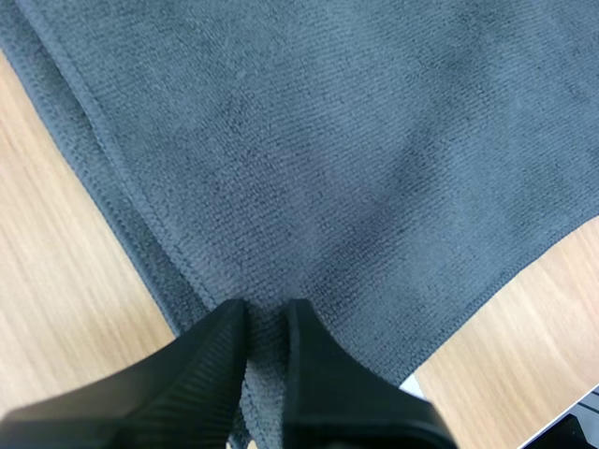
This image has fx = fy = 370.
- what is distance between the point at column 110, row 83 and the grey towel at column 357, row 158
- 0.09 m.
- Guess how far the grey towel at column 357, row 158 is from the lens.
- 0.14 m.
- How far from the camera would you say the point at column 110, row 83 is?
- 0.13 m.
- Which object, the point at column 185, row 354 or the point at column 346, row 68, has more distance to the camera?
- The point at column 346, row 68.
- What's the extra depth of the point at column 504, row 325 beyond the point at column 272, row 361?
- 0.05 m.
